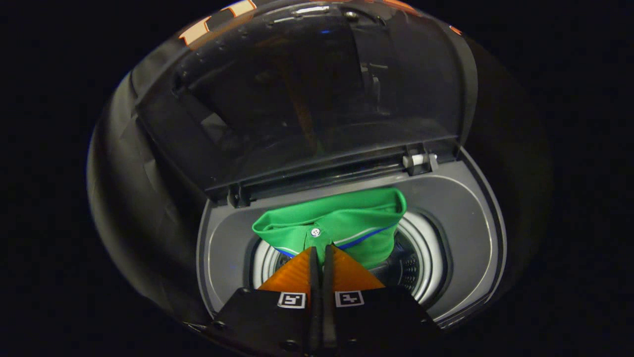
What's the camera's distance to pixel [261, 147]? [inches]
around 7.5 inches

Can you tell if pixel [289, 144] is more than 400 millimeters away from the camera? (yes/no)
no

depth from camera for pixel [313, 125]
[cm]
around 17.2 centimeters

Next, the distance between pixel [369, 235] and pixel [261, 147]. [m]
around 0.173 meters

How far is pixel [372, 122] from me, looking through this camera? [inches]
around 6.7 inches

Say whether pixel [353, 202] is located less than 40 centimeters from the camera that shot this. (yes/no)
yes

